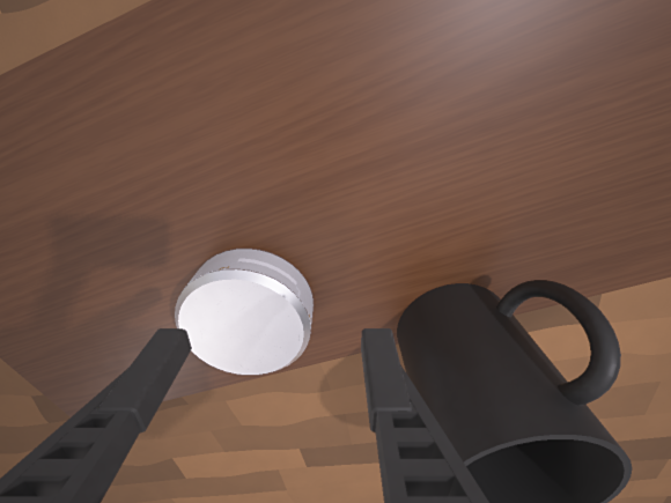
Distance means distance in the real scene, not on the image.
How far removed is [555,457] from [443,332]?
0.088m

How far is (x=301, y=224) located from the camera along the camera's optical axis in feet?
0.633

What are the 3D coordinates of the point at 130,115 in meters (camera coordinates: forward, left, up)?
(0.164, 0.110, 0.073)

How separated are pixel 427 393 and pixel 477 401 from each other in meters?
0.031

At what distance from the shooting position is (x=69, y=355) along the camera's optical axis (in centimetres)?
24.4

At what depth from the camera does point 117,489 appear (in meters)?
0.341

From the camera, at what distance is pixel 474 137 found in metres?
0.170

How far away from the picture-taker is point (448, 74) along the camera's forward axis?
0.157 m

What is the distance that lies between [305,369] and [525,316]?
17.6cm

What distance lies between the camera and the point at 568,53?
6.02 inches

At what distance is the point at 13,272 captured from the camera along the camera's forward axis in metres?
0.208

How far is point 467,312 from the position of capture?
0.608 ft

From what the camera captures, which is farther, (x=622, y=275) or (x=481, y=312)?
(x=622, y=275)

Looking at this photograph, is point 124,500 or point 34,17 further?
point 124,500

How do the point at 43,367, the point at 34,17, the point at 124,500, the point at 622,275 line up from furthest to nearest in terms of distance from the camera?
the point at 124,500, the point at 43,367, the point at 622,275, the point at 34,17

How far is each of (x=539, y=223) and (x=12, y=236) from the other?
0.338m

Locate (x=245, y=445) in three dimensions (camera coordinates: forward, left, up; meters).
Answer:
(0.302, 0.090, -0.197)
